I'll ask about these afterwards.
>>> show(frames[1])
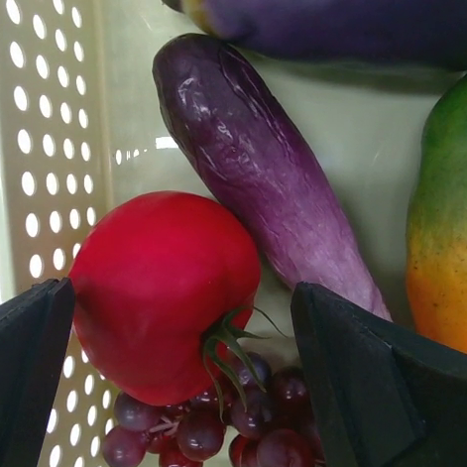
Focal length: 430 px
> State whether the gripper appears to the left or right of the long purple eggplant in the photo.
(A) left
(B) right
A
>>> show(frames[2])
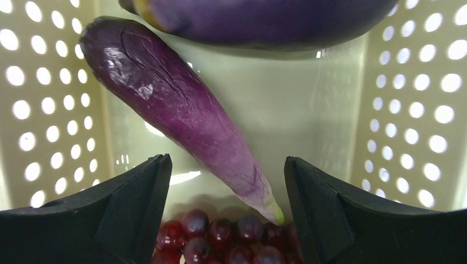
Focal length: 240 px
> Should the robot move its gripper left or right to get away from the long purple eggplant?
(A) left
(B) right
B
